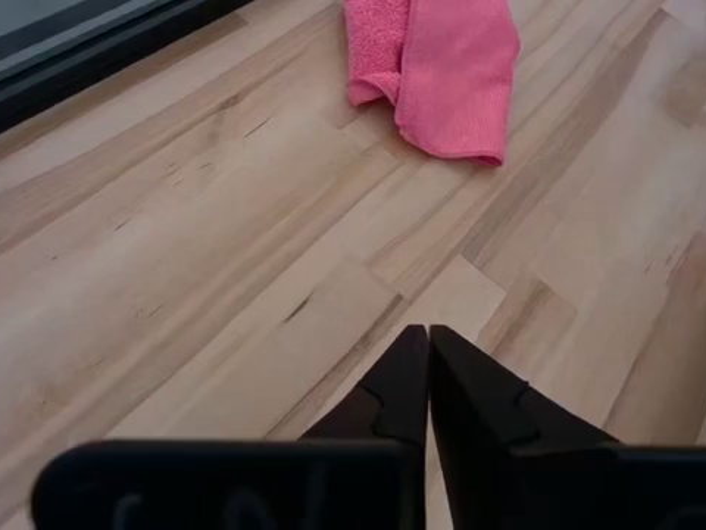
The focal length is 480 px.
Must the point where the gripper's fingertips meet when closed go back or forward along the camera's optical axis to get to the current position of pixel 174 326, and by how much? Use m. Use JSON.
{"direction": "forward", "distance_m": 0.157}

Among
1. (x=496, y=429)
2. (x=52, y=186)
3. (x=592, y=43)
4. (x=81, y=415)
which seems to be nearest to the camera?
(x=496, y=429)

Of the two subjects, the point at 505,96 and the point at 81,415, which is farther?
the point at 505,96

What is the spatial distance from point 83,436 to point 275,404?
0.091 m

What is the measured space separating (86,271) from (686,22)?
624 millimetres

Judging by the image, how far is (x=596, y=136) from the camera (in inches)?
15.41

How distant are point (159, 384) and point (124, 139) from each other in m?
0.160

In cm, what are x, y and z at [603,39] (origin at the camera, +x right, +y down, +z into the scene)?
(25.0, -22.5, 45.5)

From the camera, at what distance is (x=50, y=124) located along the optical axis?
30.7 centimetres

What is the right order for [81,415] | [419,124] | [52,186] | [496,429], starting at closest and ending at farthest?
[496,429] → [81,415] → [52,186] → [419,124]

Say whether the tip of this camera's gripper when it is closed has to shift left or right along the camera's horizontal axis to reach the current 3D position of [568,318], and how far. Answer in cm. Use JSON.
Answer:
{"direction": "right", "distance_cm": 12.7}

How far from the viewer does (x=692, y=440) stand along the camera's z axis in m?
0.285

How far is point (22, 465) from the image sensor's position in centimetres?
22.7

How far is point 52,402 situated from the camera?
24.0cm

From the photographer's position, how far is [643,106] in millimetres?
421

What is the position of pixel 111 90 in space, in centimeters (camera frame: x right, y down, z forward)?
(-15.9, -11.5, 32.5)

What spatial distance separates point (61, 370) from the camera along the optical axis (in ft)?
0.812

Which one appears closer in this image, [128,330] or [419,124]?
[128,330]

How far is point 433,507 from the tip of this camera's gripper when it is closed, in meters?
0.177

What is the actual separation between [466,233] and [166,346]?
0.200 metres

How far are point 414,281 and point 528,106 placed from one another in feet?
0.663

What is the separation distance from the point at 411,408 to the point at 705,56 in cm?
60.0

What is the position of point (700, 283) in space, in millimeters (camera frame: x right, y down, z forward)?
(266, 14, 342)

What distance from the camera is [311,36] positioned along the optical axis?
1.251ft

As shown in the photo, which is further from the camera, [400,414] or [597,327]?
[597,327]

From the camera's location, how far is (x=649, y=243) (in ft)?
1.149

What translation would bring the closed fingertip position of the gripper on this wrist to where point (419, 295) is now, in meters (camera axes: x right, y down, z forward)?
(0.025, -0.001, 0.191)
